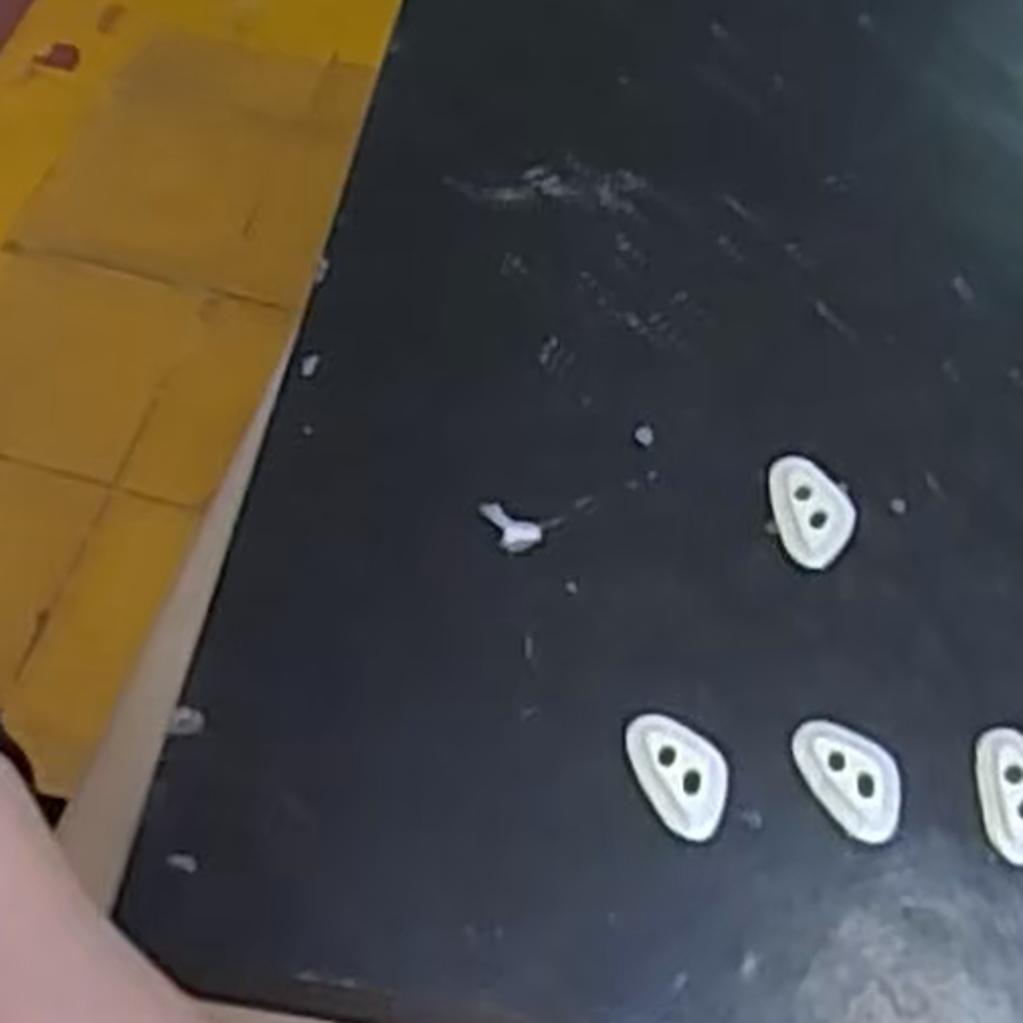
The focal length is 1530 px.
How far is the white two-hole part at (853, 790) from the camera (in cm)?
30.8
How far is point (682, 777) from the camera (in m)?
0.307
